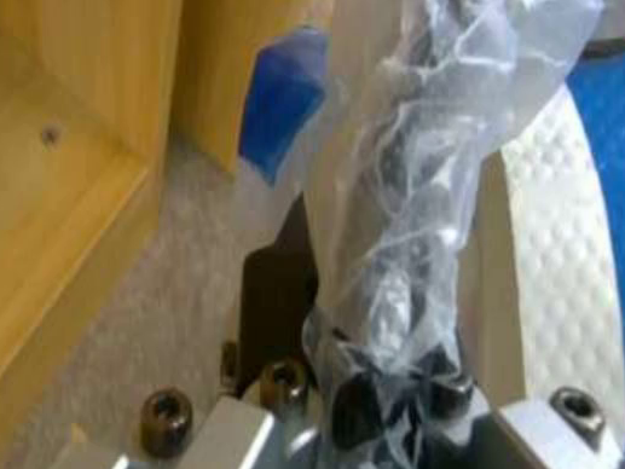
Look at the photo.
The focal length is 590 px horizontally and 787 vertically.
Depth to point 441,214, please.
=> 0.108 meters
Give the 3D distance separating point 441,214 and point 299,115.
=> 0.047 meters
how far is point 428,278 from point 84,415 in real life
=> 0.419 meters
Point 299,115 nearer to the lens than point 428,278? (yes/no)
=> no
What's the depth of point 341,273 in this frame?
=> 0.109 meters
